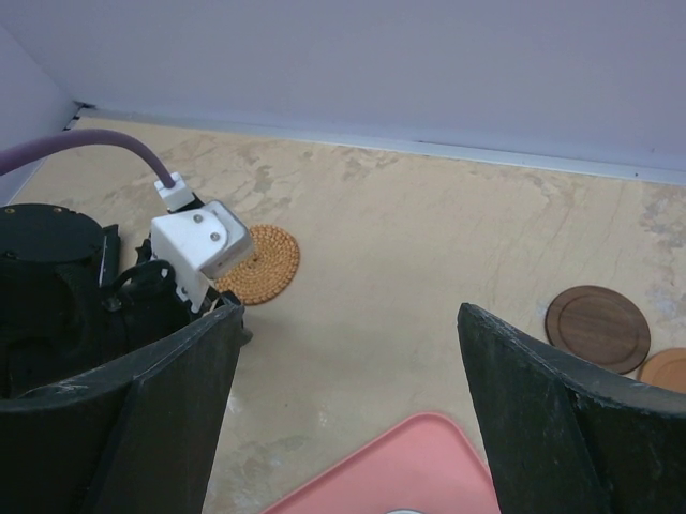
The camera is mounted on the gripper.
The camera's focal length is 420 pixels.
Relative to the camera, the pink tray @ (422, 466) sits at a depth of three hundred sixty-eight millimetres.
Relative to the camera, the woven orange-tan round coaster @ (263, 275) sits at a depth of four hundred ninety-one millimetres.
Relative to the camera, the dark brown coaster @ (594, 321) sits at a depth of three hundred ninety-eight millimetres.
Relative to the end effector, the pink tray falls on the right.
